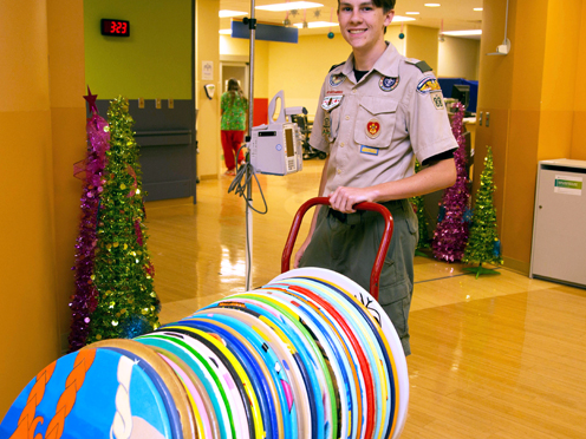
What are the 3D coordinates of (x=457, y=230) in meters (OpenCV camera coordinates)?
(1.44, 0.10, 5.39)

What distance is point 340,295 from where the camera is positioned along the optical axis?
1.54 m

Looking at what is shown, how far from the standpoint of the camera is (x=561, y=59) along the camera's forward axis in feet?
16.1

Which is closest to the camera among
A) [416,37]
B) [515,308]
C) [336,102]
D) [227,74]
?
[336,102]

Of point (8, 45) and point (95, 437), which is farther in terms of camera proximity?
point (8, 45)

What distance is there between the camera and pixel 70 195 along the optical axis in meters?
3.26

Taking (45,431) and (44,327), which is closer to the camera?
(45,431)

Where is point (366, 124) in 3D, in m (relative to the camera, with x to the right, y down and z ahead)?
(0.23, -0.30, 1.96)

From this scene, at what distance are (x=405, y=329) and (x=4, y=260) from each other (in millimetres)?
1579

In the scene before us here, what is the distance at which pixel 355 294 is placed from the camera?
1.57 metres

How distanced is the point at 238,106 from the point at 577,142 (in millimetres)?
6556

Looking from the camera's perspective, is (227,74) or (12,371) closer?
(12,371)

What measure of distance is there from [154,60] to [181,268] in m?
3.23

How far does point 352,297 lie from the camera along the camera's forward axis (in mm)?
1538

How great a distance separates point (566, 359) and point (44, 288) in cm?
272

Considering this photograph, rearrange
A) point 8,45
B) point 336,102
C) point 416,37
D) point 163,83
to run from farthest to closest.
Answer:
point 416,37, point 163,83, point 8,45, point 336,102

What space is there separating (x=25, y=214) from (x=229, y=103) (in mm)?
8192

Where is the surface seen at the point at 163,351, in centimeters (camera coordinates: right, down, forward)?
(-25, 26, 123)

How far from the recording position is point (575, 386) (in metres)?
3.08

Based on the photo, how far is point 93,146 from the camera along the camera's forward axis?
3102 millimetres

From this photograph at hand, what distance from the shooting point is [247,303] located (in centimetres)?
146

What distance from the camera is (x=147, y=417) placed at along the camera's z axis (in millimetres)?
1069

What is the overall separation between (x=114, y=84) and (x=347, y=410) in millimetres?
6453
